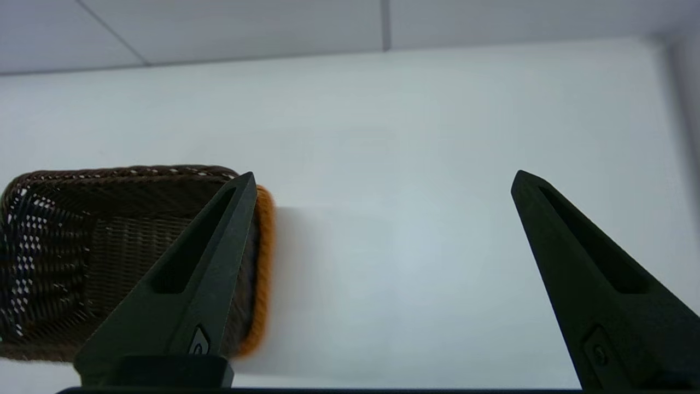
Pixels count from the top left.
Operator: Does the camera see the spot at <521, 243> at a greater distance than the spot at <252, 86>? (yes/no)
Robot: No
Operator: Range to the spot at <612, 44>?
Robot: The depth is 52.2cm.
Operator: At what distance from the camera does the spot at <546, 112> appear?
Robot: Around 51.3cm.
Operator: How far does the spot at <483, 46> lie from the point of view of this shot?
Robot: Roughly 54.1cm.
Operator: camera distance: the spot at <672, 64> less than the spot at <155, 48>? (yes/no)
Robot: Yes
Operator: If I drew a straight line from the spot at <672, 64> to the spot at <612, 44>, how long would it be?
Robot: 7.9cm or so.
